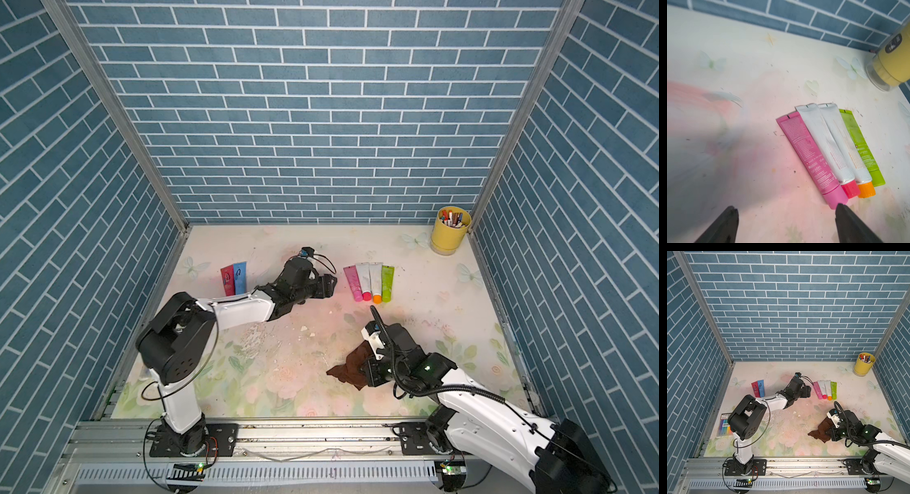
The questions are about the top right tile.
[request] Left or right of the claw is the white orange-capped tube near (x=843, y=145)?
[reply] right
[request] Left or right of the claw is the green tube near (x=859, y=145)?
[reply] right
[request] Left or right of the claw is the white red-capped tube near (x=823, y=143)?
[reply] right
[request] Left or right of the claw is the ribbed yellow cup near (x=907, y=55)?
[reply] right
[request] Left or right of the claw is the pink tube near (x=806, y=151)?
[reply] right
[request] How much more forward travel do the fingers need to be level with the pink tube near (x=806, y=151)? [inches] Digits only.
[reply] 4.1
